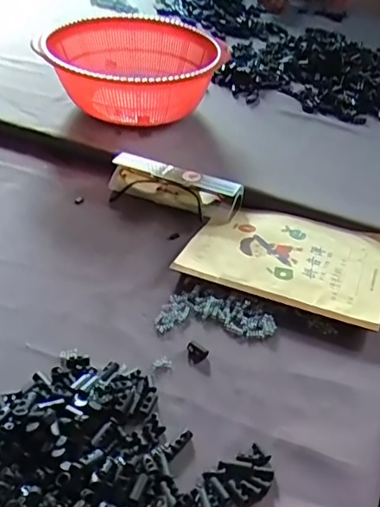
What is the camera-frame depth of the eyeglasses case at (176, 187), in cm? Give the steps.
Edge pixels: (111, 175), (241, 202)
Physical span parallel to the image plane ≈ 15.2 cm
Apparent span = √((241 - 111)² + (202 - 175)²) = 133 px
Focal length ≈ 520 px
Depth = focal length × physical span / apparent span = 520 × 15.2 / 133 = 59.4 cm
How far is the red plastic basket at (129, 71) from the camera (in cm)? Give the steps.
Edge pixels: (35, 53), (228, 54)
Physical span parallel to the image plane ≈ 26.3 cm
Apparent span = √((228 - 35)² + (54 - 53)²) = 193 px
Depth = focal length × physical span / apparent span = 520 × 26.3 / 193 = 70.9 cm
